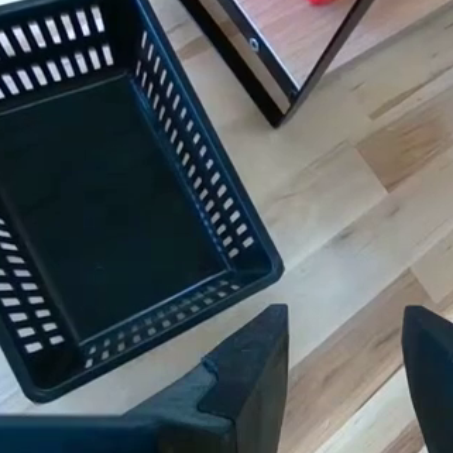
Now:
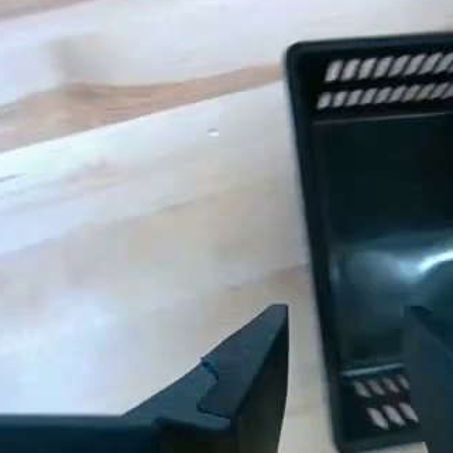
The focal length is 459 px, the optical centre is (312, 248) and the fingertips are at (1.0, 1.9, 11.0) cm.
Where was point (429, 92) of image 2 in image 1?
[73, 66]
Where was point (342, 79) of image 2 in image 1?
out of view
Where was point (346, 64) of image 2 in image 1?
out of view
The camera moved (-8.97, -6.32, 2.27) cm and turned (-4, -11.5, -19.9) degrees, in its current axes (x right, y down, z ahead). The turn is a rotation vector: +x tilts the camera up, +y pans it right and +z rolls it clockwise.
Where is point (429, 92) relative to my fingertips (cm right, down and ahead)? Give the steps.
In image 1: (73, 66)
Lens distortion: small
Without the rotation = (73, 66) rotated by (4, 11.5, 19.9) degrees = (249, -12)
Shift in x = 249 - 429 = -180 px
Pixels from centre = 249 - 312 = -63 px
Depth = (focal length · move right - pixels from centre · move ahead) / shift = (459 · (-8.97) - (-63) · 2.27) / (-180) = (-4117.23 - (-143.01)) / (-180) = -3974.22 / (-180) = 22.1 cm
Right of the camera = (x - centre x) · depth / focal length = (429 - 312) · 22.1 / 459 = 5.6 cm
Down from the camera = (y - centre y) · depth / focal length = (92 - 248) · 22.1 / 459 = -7.5 cm
From the fingertips = (right, down, depth) - fingertips = (5.6, -7.5, 22.1) - (1.0, 1.9, 11.0) = (4.6, -9.4, 11.1) cm
Is that point where the fingertips would close? no
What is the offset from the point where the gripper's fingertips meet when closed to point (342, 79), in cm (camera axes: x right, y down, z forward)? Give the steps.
In image 1: out of view, so can't triangulate
Depth by eye ≈ 19.3 cm
Right of the camera = (x - centre x) · depth / focal length = (342 - 312) · 19.3 / 459 = 1.3 cm
Down from the camera = (y - centre y) · depth / focal length = (79 - 248) · 19.3 / 459 = -7.1 cm
From the fingertips = (right, down, depth) - fingertips = (1.3, -7.1, 19.3) - (1.0, 1.9, 11.0) = (0.3, -9.0, 8.3) cm
Is that point where the fingertips would close? no
